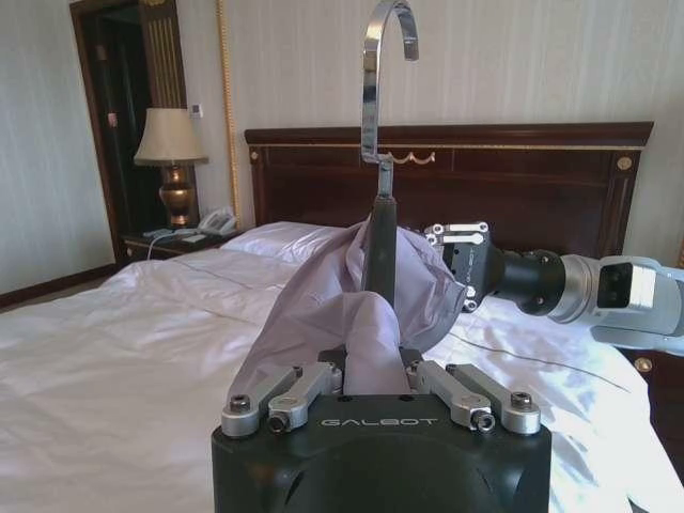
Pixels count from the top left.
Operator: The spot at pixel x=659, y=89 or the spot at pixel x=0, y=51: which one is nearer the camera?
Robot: spot at pixel x=659, y=89
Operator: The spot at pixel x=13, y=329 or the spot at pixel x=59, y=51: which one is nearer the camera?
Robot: spot at pixel x=13, y=329
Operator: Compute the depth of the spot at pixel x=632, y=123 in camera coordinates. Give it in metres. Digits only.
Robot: 1.53
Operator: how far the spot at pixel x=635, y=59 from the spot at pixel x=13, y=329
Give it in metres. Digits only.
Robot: 2.31
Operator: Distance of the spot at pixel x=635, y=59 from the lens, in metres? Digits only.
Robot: 1.52
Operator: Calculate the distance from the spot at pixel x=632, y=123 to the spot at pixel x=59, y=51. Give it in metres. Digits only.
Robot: 3.74
